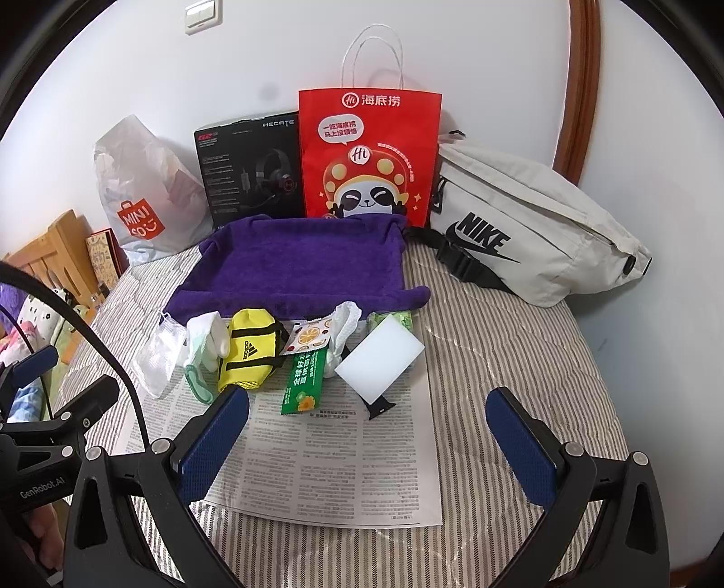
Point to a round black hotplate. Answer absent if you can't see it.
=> absent
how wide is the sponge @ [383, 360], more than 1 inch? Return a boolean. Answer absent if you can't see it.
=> True
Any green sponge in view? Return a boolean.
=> False
